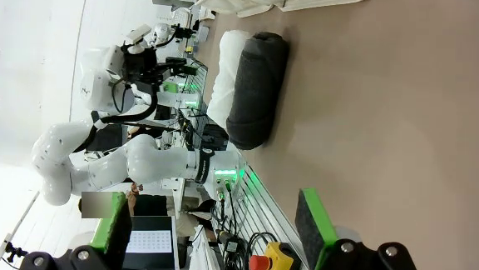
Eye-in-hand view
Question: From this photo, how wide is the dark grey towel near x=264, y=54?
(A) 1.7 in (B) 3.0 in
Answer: (B) 3.0 in

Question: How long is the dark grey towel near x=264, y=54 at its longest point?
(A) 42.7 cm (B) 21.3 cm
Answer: (B) 21.3 cm

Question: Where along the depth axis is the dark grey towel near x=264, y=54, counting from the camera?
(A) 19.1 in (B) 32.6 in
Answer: (A) 19.1 in

